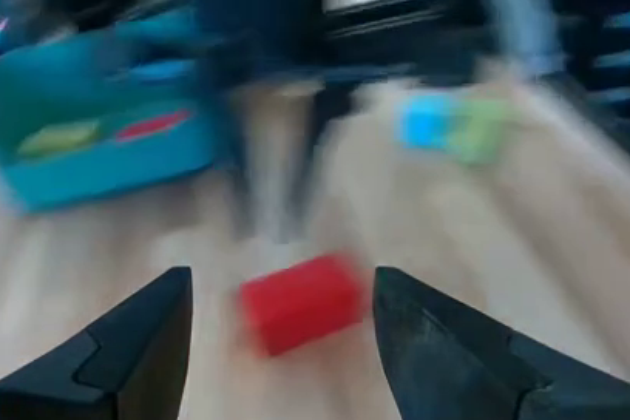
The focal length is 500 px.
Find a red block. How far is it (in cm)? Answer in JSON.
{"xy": [303, 301], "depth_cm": 25.0}
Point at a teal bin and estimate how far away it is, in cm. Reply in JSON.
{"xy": [42, 90], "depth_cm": 45.2}
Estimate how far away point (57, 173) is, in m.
0.361
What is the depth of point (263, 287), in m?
0.261
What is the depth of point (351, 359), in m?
0.252
